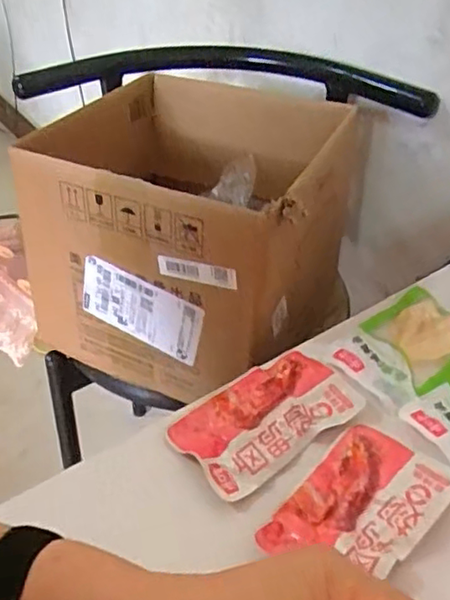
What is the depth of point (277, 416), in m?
0.445
